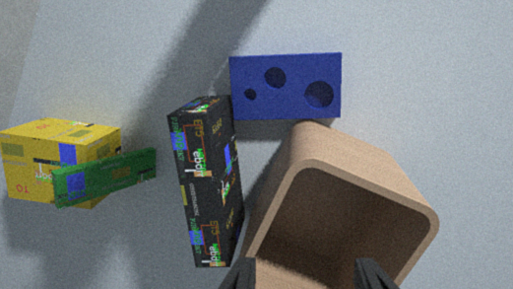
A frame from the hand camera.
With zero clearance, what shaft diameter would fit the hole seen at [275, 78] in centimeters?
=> 2.5
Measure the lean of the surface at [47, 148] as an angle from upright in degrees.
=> 90
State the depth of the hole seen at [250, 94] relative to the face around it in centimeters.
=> 1.3
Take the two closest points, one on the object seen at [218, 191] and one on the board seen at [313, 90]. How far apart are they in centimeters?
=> 0.5
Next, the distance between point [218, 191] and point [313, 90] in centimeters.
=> 15.0
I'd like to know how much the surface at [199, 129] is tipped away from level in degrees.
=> 0
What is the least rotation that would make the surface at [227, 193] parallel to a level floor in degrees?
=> 90
